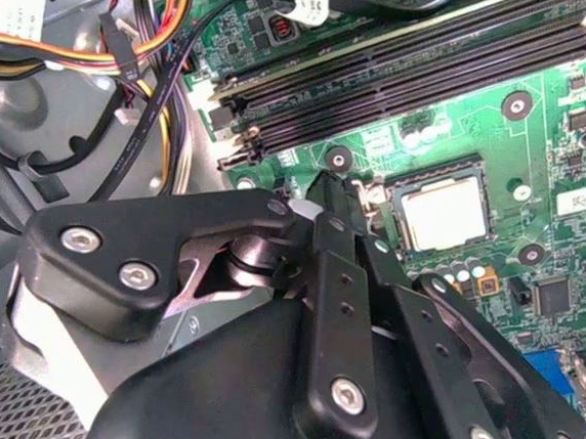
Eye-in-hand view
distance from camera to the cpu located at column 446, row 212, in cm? Approx. 18.0 cm.
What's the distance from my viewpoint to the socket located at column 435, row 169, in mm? Approx. 177 mm.
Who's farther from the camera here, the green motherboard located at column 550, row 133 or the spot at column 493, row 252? The spot at column 493, row 252.
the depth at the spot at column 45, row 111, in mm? Approx. 191 mm.
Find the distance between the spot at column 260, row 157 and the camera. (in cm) Approx. 16.9 cm.
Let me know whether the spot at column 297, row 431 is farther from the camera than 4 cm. Yes.
